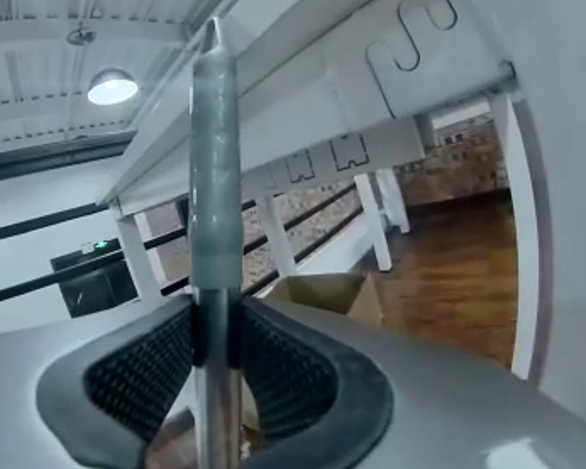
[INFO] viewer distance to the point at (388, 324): 39.8 inches
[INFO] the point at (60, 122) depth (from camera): 128.7 inches
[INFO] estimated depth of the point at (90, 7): 54.3 inches
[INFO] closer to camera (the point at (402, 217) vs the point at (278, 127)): The point at (278, 127)
